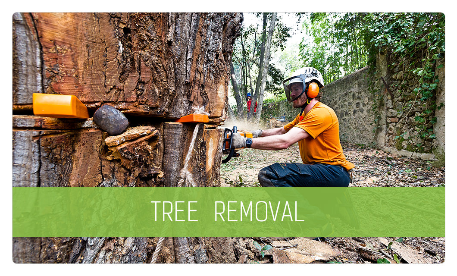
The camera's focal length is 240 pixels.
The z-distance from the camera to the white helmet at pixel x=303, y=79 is 1.613 meters.
